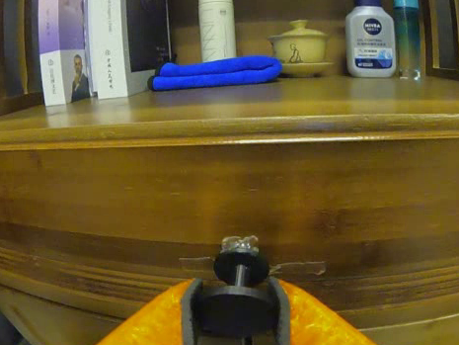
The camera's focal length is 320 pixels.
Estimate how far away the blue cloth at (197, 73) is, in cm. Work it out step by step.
True size ≈ 13.5 cm
Edges: (152, 77), (281, 67)
Apparent size = √((281 − 152)² + (77 − 67)²) = 129 px
Depth = focal length × true size ÷ apparent size = 320 × 13.5 ÷ 129 = 33.5 cm
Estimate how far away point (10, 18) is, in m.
0.264
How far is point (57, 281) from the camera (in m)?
0.183
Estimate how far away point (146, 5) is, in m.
0.338
